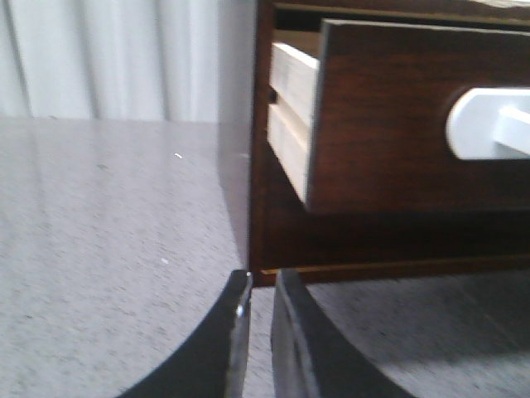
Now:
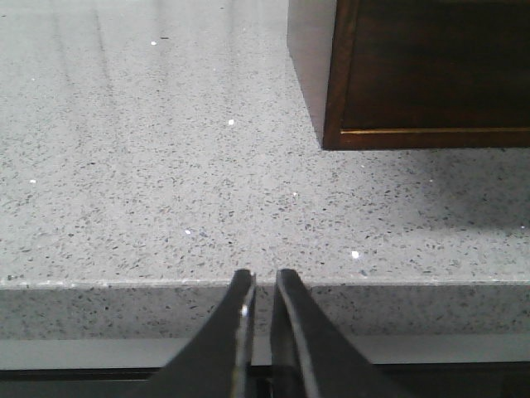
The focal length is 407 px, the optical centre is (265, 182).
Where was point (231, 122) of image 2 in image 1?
[165, 261]
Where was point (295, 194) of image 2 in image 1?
hidden
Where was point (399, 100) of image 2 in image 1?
[309, 246]
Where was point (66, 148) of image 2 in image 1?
[1, 300]
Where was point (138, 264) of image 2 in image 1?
out of view
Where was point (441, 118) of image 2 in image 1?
[345, 257]
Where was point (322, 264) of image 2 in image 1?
out of view
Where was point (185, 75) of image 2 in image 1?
[121, 209]
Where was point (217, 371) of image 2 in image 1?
on the gripper
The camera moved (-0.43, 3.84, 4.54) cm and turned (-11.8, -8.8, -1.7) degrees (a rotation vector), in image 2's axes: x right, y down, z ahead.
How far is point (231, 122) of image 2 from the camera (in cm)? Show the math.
In image 1: (165, 261)
Lens distortion: small
Without the rotation = (165, 261) rotated by (11.8, 8.8, 1.7) degrees = (230, 173)
Parallax in y = 173 − 122 = 51 px
Pixels from centre = 173 − 182 = -9 px
Depth = (focal length × move down − pixels from centre × move ahead) / parallax = (407 × 3.84 − (-9) × 4.54) / 51 = (1562.88 − (-40.86)) / 51 = 1603.74 / 51 = 31.4 cm
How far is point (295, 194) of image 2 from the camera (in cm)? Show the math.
In image 1: hidden, so can't triangulate
Depth ≈ 24.3 cm
